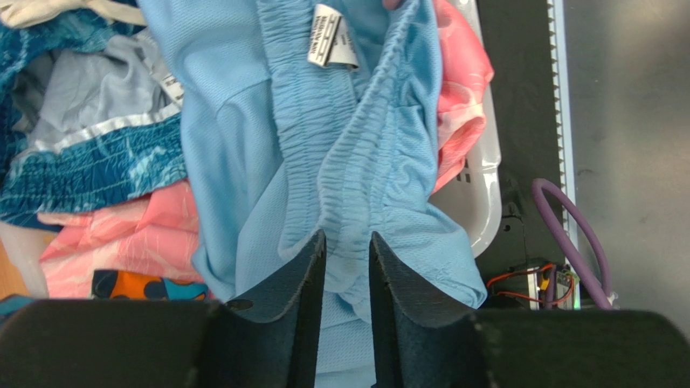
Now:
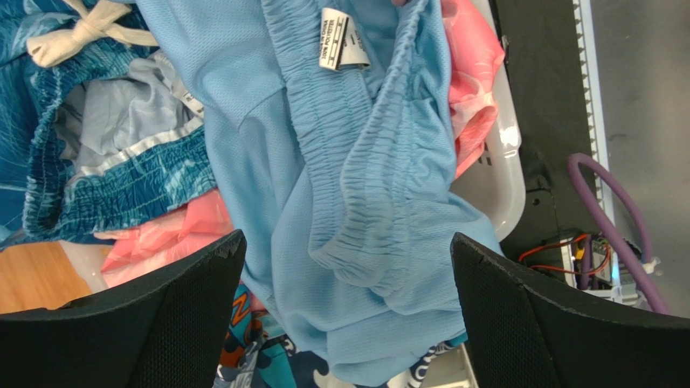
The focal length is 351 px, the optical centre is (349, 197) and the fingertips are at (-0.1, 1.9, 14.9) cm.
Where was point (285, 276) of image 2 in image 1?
[250, 276]
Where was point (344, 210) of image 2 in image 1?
[319, 209]
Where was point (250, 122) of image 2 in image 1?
[230, 109]
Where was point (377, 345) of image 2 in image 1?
[344, 355]
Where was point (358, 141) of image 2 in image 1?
[339, 140]
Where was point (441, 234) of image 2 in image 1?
[417, 243]
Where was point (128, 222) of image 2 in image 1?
[80, 206]
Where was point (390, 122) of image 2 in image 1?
[373, 125]
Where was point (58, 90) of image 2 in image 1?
[23, 53]
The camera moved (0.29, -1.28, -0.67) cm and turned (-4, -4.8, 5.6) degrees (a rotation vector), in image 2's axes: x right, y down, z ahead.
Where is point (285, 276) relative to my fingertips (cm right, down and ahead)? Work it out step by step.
Match in image 1: (250, 276)
Lens distortion: small
Corrected for the turn = (250, 276) rotated by (4, 4.8, -5.6) degrees = (289, 257)
Shift in y = 257 - 276 = -19 px
Pixels from centre = 257 - 197 = 60 px
Depth = (focal length * move down - pixels from centre * move ahead) / shift = (351 * (-1.28) - 60 * (-0.67)) / (-19) = (-449.28 - (-40.2)) / (-19) = -409.08 / (-19) = 21.5 cm
Right of the camera = (x - centre x) * depth / focal length = (285 - 349) * 21.5 / 351 = -3.9 cm
Down from the camera = (y - centre y) * depth / focal length = (276 - 197) * 21.5 / 351 = 4.8 cm
From the fingertips = (right, down, depth) - fingertips = (-3.9, 4.8, 21.5) - (-0.1, 1.9, 14.9) = (-3.8, 2.9, 6.6) cm
Would the fingertips close on that exact spot? no
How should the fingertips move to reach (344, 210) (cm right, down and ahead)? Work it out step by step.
Match in image 1: (319, 209)
Lens distortion: small
Corrected for the turn = (319, 209) rotated by (4, 4.8, -5.6) degrees = (349, 186)
Shift in y = 186 - 210 = -24 px
Pixels from centre = 186 - 197 = -11 px
Depth = (focal length * move down - pixels from centre * move ahead) / shift = (351 * (-1.28) - (-11) * (-0.67)) / (-24) = (-449.28 - 7.37) / (-24) = -456.65 / (-24) = 19.0 cm
Right of the camera = (x - centre x) * depth / focal length = (344 - 349) * 19.0 / 351 = -0.3 cm
Down from the camera = (y - centre y) * depth / focal length = (210 - 197) * 19.0 / 351 = 0.7 cm
From the fingertips = (right, down, depth) - fingertips = (-0.3, 0.7, 19.0) - (-0.1, 1.9, 14.9) = (-0.2, -1.2, 4.1) cm
Would the fingertips close on that exact spot? no
